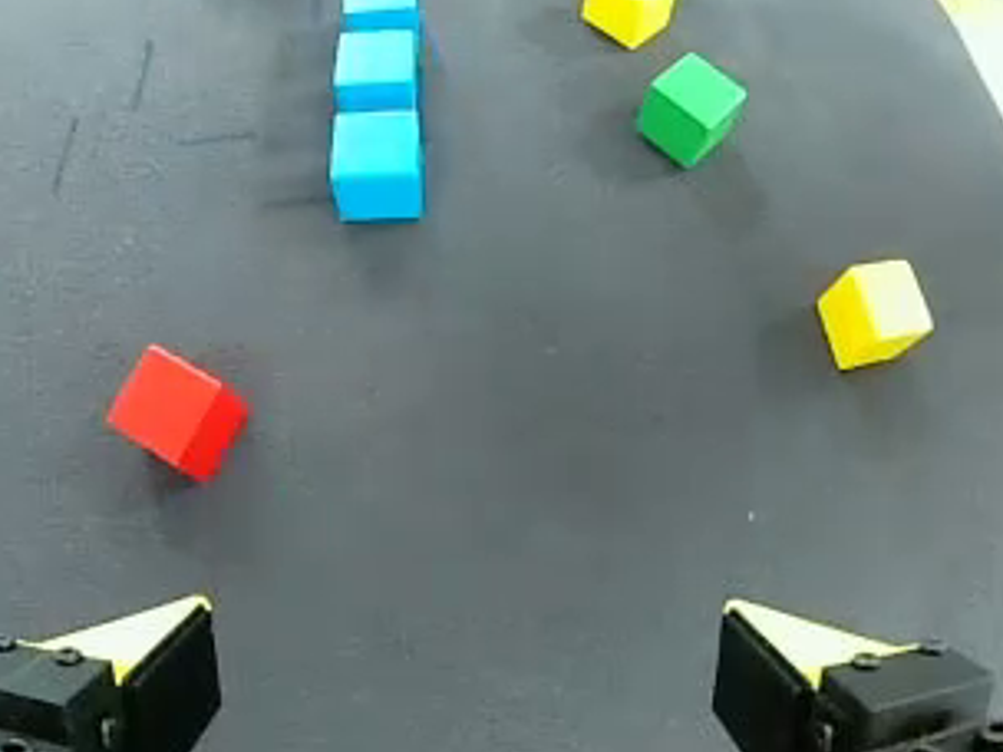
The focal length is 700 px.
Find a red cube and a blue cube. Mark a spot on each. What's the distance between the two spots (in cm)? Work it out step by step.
Red cube: at (179, 410), depth ≈ 20.2 cm
Blue cube: at (377, 159), depth ≈ 23.3 cm
Difference across the image ≈ 10.3 cm
Depth difference = 23.3 - 20.2 = 3.1 cm
Straight-line distance = √(difference across the image² + depth difference²) = √(10.3² + 3.1²) = 10.8 cm
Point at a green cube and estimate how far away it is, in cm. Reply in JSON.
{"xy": [691, 103], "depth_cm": 24.6}
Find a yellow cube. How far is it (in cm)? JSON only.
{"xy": [875, 318], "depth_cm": 21.5}
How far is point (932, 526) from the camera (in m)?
0.219
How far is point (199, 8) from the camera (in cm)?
30.2
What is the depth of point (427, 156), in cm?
26.9
